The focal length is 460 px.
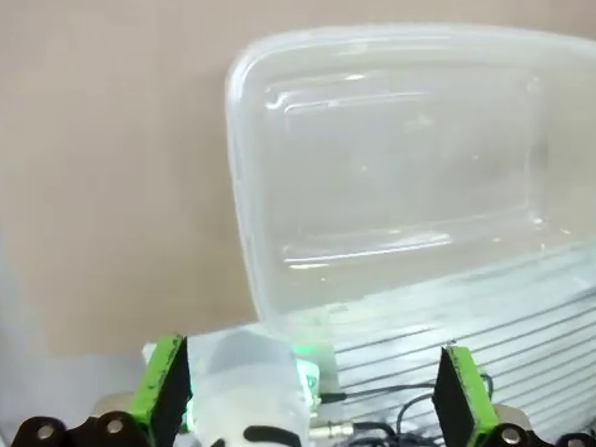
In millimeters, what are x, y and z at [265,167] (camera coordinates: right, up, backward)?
(-27, 47, -378)

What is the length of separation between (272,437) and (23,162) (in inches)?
13.08

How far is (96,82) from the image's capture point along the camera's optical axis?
34.0 centimetres

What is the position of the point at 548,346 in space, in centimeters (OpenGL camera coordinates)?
(41.6, -20.0, -66.1)

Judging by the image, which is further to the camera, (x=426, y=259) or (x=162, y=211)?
(x=426, y=259)

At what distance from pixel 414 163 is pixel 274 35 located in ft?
0.54

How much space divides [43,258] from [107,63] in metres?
0.18

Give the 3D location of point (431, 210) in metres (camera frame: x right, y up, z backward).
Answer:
(0.123, 0.013, -0.410)

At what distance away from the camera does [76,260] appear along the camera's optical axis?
37.2cm

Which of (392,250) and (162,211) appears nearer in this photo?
(162,211)

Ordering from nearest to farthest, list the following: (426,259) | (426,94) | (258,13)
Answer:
(258,13), (426,94), (426,259)

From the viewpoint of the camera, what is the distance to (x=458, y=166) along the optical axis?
1.325 feet

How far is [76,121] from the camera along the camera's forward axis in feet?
1.13

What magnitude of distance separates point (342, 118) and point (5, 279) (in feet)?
4.04

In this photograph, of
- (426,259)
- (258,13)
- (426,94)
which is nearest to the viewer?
(258,13)

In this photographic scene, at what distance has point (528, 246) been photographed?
0.44 meters

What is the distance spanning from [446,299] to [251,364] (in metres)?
0.23

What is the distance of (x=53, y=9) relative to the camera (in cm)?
31.8

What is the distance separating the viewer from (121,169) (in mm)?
360

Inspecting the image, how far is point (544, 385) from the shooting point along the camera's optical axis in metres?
0.68

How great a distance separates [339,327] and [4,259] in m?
1.16

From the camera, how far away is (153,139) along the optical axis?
1.175 ft
